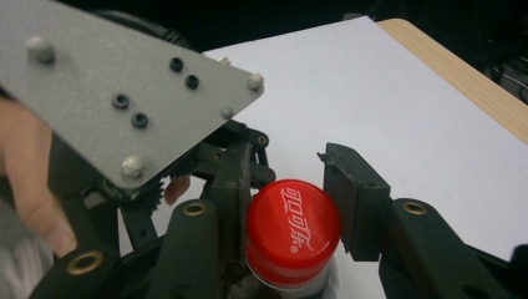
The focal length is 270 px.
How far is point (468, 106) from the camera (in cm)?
38.9
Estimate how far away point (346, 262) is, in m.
0.261
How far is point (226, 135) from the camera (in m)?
0.147
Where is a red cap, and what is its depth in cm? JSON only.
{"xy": [293, 227], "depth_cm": 9.4}
